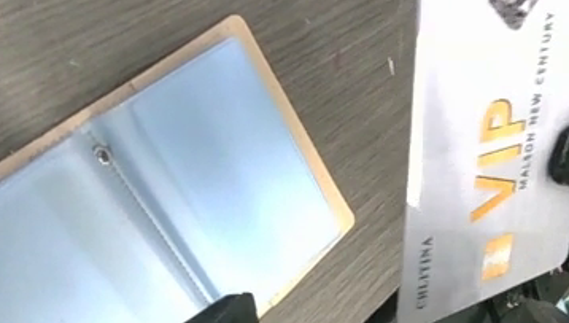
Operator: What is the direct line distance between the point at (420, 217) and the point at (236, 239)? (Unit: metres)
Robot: 0.144
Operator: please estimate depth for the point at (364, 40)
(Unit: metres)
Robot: 0.328
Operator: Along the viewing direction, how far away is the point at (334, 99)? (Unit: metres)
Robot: 0.316
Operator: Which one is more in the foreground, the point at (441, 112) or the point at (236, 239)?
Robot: point at (441, 112)
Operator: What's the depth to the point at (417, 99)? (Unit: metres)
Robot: 0.121
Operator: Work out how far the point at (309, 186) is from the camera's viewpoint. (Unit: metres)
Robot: 0.287
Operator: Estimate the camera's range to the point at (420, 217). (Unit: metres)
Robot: 0.132
